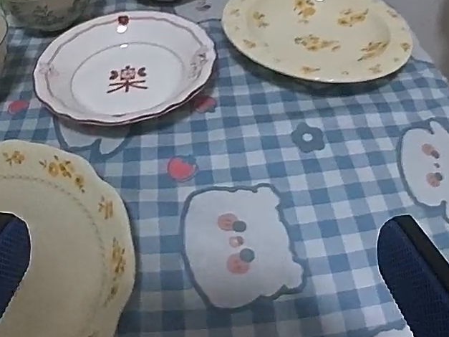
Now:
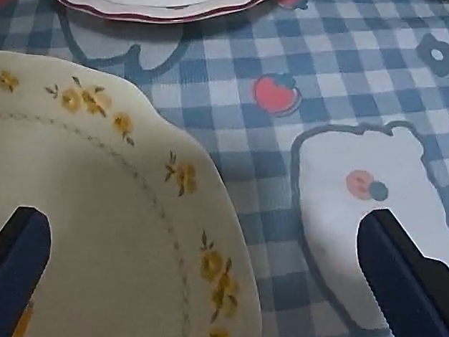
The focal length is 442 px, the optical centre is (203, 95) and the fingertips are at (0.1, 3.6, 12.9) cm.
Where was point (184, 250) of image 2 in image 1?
[104, 248]
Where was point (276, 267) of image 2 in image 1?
[164, 267]
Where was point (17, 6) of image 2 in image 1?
[27, 111]
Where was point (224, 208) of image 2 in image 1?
[124, 226]
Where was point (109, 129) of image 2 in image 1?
[73, 184]
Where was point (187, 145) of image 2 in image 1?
[110, 192]
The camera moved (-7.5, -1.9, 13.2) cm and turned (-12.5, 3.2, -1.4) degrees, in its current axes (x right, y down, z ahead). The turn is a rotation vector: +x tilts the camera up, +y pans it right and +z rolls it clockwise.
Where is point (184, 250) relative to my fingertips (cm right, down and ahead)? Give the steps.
Match in image 1: (104, 248)
Lens distortion: too large to triangulate
Estimated depth ≈ 15.6 cm
Right of the camera ≈ -0.7 cm
Down from the camera ≈ 5.7 cm
Offset = (right, down, depth) − fingertips = (-0.7, 5.7, 15.6) − (0.1, 3.6, 12.9) = (-0.8, 2.1, 2.7) cm
Between the fingers? no
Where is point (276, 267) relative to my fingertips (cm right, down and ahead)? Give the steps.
Match in image 1: (164, 267)
Lens distortion: large, but it mostly cancels out here
Without the rotation = (164, 267) rotated by (12.5, -3.2, 1.4) degrees = (139, 163)
Parallax in x = 139 − 276 = -137 px
Pixels from centre = 139 − 203 = -64 px
Depth = (focal length × move right − pixels from centre × move ahead) ÷ parallax = (442 × (-7.5) − (-64) × 13.2) ÷ (-137) = (-3315 − (-844.8)) ÷ (-137) = -2470.2 ÷ (-137) = 18.0 cm
Right of the camera ≈ 3.2 cm
Down from the camera ≈ 7.5 cm
Offset = (right, down, depth) − fingertips = (3.2, 7.5, 18.0) − (0.1, 3.6, 12.9) = (3.1, 3.9, 5.1) cm
Between the fingers? no
